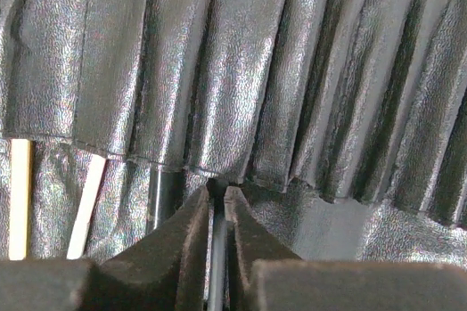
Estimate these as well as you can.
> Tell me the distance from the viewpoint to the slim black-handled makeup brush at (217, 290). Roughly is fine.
6 inches.
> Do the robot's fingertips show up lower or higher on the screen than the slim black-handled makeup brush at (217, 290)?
Higher.
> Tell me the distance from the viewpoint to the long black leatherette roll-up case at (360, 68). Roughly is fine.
5 inches.
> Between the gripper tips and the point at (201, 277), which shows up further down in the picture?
The point at (201, 277).
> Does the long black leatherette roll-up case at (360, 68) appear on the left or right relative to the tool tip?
Right.
